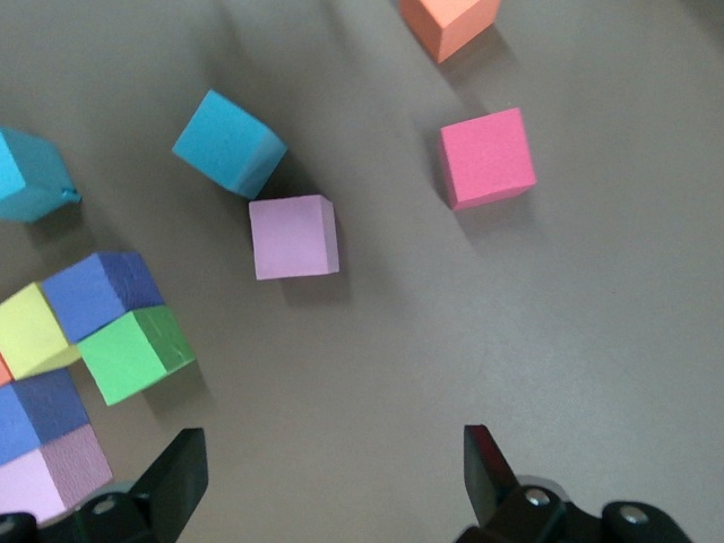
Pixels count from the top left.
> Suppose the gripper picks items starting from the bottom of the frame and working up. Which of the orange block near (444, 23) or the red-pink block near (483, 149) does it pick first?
the red-pink block
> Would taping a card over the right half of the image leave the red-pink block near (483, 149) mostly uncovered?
no
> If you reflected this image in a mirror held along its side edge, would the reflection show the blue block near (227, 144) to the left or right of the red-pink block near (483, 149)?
right
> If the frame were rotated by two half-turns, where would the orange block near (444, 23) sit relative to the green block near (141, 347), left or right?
right
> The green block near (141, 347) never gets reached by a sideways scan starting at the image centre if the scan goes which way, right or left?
right
